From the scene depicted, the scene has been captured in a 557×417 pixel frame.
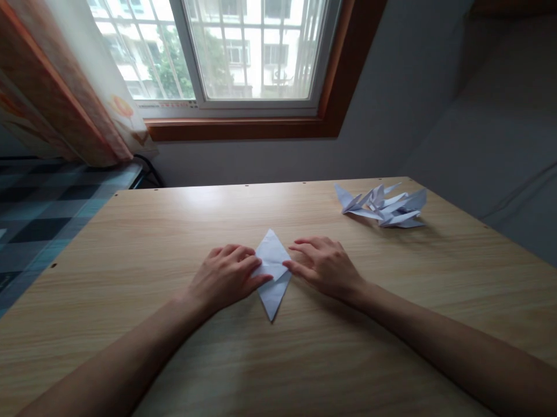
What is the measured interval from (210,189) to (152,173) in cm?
65.8

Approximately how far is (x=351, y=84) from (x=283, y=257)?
1001 millimetres

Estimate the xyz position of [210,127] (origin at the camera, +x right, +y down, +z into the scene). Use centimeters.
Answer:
(-31.0, -49.1, 83.3)

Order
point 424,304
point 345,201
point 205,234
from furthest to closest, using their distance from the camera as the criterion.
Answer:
point 345,201 → point 205,234 → point 424,304

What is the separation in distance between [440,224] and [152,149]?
115.3 centimetres

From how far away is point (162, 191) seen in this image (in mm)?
497

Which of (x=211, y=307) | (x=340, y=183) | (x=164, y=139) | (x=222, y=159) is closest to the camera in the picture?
(x=211, y=307)

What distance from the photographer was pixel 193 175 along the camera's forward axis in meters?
1.08

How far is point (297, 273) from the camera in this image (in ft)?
0.96

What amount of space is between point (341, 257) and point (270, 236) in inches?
5.68

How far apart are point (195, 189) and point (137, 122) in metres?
0.60

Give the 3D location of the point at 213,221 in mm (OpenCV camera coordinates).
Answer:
(-147, 40, 408)

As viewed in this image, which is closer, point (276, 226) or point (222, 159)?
point (276, 226)

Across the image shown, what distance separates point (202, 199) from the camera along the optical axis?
1.547 ft

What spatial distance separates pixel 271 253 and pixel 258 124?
81.1 cm

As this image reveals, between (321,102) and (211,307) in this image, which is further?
(321,102)

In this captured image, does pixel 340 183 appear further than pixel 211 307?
Yes

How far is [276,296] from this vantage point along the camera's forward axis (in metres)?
0.29

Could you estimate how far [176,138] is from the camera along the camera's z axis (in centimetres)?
86.2

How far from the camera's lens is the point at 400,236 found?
1.351ft

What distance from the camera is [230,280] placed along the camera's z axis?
0.835ft

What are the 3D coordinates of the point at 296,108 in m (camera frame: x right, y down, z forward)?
(0.088, -0.665, 0.939)

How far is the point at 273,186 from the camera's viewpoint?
0.55m
